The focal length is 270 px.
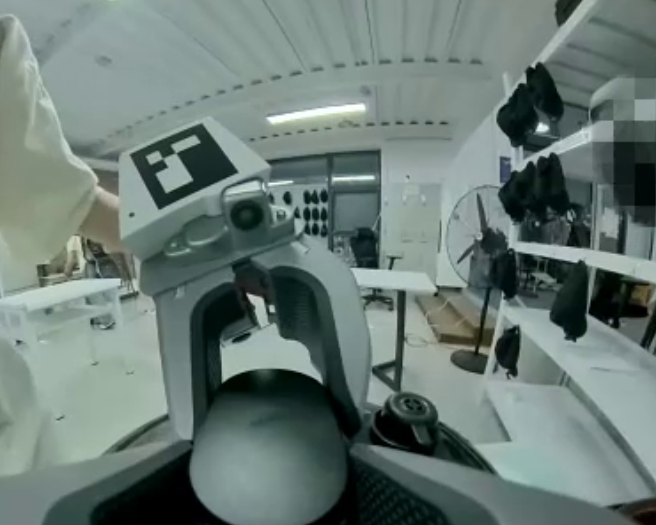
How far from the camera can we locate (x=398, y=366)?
171.8 cm

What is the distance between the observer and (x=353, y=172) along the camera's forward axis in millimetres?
4970

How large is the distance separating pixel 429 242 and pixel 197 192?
4.39 meters

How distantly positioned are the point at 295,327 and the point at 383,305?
3.87 m

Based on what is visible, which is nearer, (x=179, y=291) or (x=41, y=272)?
(x=179, y=291)

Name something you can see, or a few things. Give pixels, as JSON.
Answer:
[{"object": "handle", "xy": [265, 451]}]

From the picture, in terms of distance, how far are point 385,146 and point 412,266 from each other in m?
2.08

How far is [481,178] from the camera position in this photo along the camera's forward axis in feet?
13.73

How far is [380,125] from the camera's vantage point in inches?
179.58

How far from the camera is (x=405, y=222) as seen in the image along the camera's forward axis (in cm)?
426.6

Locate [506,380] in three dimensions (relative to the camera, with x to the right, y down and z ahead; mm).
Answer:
(1189, 699, 1530)

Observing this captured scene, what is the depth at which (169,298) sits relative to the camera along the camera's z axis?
0.439 feet

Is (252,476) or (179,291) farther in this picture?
(179,291)

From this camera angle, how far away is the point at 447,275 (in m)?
4.19

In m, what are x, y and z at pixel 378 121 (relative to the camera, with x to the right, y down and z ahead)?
(0.873, -2.327, 4.402)

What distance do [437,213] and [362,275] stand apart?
2815 mm

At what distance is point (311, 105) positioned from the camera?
11.717 ft

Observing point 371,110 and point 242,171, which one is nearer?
point 242,171
